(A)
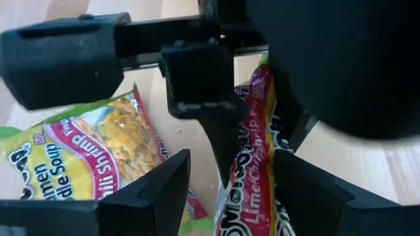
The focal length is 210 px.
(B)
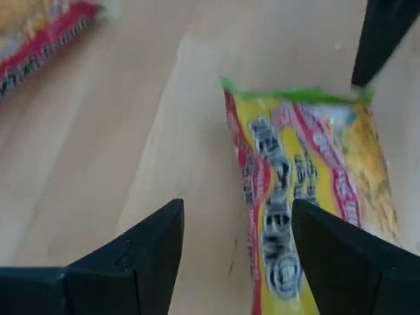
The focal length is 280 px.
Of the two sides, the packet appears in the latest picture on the right.
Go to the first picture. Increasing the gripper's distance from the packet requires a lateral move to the right.
